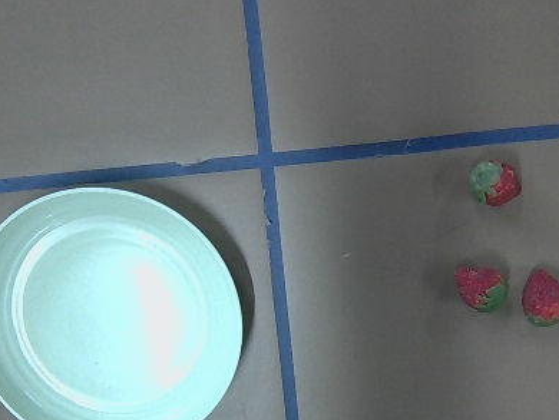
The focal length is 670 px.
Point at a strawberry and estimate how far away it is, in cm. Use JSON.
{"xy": [483, 285], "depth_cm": 46.3}
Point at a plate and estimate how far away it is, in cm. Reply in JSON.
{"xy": [103, 317], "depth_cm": 49.4}
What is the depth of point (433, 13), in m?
0.446
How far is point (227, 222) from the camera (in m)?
0.482
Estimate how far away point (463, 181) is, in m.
0.472
